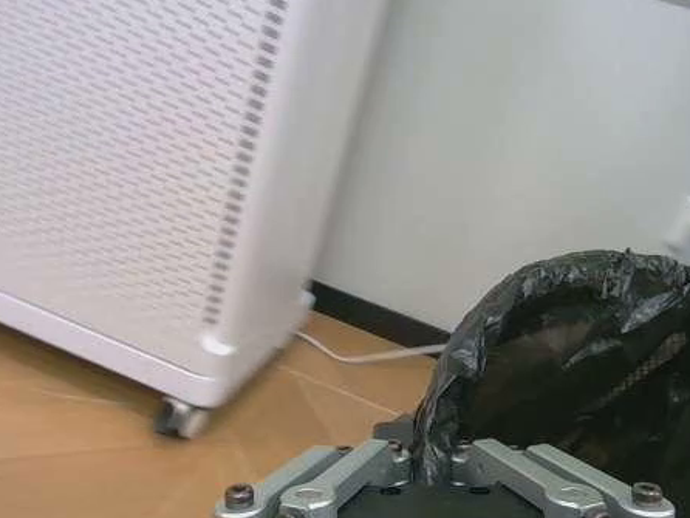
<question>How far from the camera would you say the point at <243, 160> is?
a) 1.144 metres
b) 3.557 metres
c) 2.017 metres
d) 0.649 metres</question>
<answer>d</answer>
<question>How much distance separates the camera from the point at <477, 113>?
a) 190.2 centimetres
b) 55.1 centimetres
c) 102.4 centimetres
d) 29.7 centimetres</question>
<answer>c</answer>
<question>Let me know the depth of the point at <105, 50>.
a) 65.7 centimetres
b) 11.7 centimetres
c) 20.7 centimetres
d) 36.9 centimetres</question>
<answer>a</answer>
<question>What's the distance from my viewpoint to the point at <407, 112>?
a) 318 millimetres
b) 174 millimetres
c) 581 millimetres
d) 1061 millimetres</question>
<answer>d</answer>
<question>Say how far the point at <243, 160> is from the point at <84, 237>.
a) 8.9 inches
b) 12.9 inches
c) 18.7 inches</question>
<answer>a</answer>
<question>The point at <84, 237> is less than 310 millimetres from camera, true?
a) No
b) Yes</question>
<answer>a</answer>
